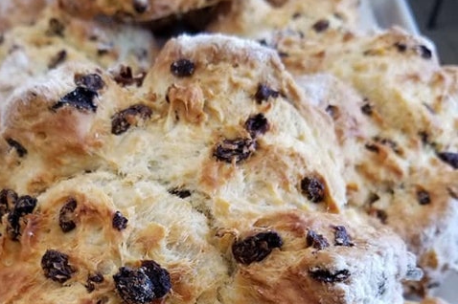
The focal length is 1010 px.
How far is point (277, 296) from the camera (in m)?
0.295
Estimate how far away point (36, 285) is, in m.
0.308
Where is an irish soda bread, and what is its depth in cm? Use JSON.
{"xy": [166, 266], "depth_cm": 30.4}
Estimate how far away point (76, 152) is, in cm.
33.3
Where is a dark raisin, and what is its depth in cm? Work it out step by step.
Position in the image: (143, 283)
Edges: (116, 287), (170, 279)
Size in the image = √((170 − 116)² + (287 − 279)²) = 55 px
Real size ≈ 1.6 cm
Depth = focal length × real size ÷ size in the image = 1010 × 1.6 ÷ 55 = 29.4 cm
